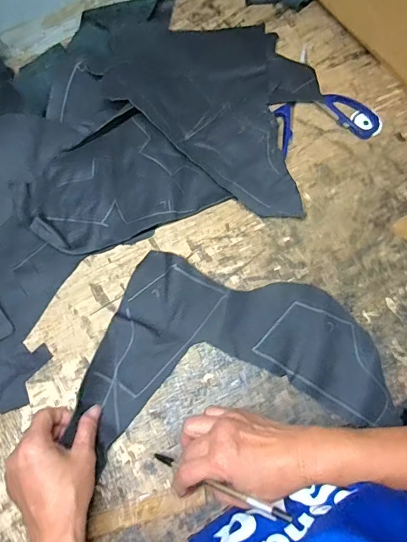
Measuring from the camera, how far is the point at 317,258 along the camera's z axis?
47.6 centimetres

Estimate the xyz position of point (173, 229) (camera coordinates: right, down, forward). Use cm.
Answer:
(-3.5, -4.9, 48.8)

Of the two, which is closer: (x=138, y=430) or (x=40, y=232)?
(x=138, y=430)

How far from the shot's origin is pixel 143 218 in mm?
480

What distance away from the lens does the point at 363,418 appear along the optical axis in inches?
16.49

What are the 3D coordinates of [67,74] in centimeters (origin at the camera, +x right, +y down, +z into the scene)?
(-16.9, -24.4, 51.8)

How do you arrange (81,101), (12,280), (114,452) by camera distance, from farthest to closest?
(81,101), (12,280), (114,452)

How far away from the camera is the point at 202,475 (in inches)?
13.64

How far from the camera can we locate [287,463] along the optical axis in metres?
0.341

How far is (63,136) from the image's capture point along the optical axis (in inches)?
20.00

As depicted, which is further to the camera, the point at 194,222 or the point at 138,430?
the point at 194,222

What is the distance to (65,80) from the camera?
51.6 cm

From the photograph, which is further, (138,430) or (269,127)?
(269,127)

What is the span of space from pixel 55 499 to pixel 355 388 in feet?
0.982

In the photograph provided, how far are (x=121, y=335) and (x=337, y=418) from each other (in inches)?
9.37

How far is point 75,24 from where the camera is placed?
573mm

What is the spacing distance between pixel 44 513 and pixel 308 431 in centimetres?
22.7

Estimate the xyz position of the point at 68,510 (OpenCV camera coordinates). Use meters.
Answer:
(-0.110, 0.195, 0.338)

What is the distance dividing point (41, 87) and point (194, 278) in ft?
0.999

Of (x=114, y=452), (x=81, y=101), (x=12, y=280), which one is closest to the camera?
(x=114, y=452)

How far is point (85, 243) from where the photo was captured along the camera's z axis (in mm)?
470

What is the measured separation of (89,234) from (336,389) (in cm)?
31.7

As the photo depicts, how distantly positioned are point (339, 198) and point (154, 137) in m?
0.235
